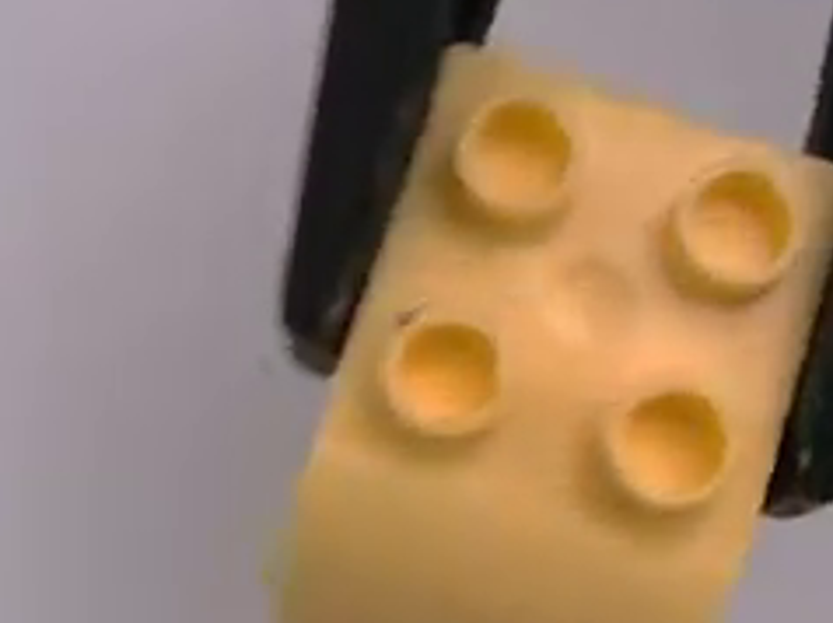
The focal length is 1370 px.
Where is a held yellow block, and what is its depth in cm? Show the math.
Pixel: (547, 397)
Edges: (352, 335), (769, 477)
Size in pixels = sqrt((769 - 352)**2 + (477 - 335)**2) = 441 px
Physical size ~ 3.0 cm
Depth = focal length * physical size / size in pixels = 1370 * 3.0 / 441 = 9.3 cm
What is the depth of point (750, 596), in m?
0.313
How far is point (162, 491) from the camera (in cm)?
28.8
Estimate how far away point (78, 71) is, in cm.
34.7
